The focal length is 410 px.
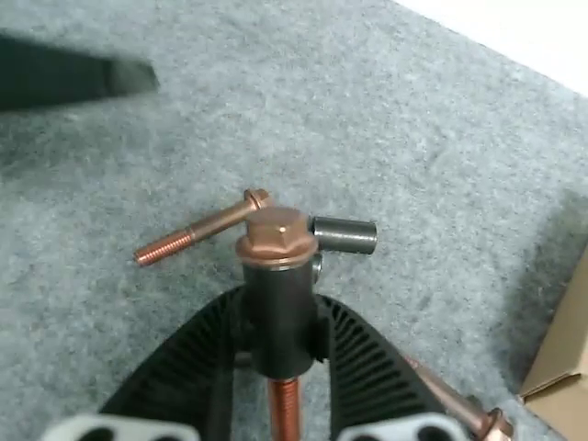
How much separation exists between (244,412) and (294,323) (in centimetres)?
7.9

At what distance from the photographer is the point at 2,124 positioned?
0.771 feet

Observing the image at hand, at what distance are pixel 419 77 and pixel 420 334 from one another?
23.0 cm

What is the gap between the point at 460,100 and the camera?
1.105ft

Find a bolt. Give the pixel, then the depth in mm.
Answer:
(271, 234), 106 mm

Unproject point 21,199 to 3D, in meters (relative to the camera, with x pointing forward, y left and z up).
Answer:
(0.208, 0.142, 0.011)

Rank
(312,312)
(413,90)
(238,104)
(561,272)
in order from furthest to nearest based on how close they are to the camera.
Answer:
(413,90), (238,104), (561,272), (312,312)

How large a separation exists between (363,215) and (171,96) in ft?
0.491

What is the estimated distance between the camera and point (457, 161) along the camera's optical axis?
0.947 feet

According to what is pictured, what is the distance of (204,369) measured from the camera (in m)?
0.091

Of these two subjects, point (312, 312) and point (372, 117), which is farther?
point (372, 117)

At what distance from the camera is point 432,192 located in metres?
0.265

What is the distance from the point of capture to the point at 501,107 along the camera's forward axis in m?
0.342

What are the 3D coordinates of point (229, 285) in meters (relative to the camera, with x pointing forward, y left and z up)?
(0.201, 0.037, -0.031)

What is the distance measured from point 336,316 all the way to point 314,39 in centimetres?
30.0

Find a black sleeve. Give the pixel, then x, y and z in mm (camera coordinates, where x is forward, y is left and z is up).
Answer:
(277,289), at (106, 7, -18)

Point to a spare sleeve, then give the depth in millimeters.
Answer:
(344, 234), 216 millimeters

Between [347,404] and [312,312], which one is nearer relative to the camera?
[347,404]

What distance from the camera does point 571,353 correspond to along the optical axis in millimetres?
170

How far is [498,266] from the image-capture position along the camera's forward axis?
23.7 cm
